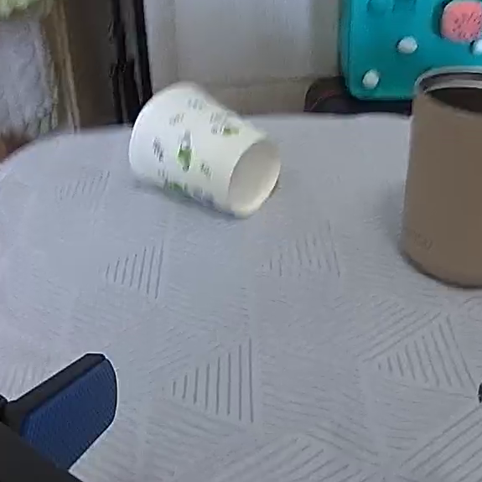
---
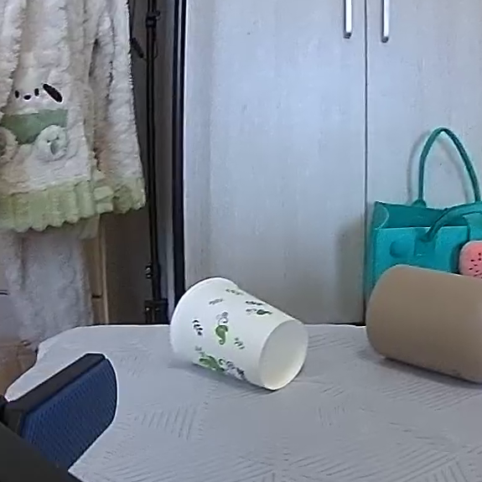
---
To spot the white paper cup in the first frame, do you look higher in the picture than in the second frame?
yes
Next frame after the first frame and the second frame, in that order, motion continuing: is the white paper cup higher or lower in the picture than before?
lower
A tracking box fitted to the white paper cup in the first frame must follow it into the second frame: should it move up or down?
down
